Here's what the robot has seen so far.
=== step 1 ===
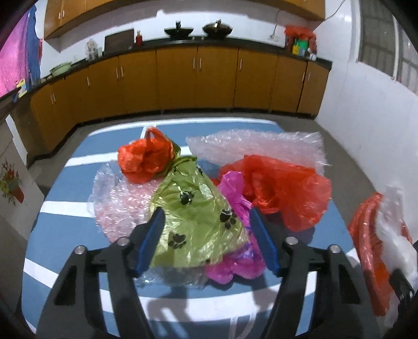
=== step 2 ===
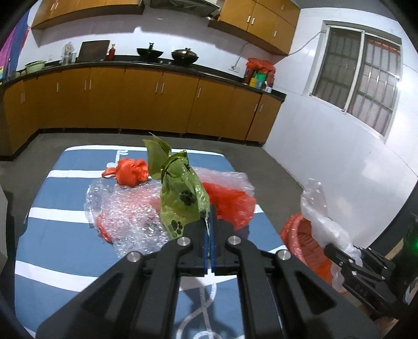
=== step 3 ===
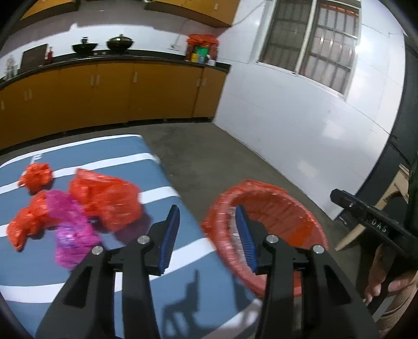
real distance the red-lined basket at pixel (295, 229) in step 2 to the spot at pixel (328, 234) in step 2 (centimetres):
21
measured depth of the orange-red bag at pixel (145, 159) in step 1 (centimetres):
18
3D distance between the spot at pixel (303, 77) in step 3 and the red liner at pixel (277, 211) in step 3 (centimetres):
142
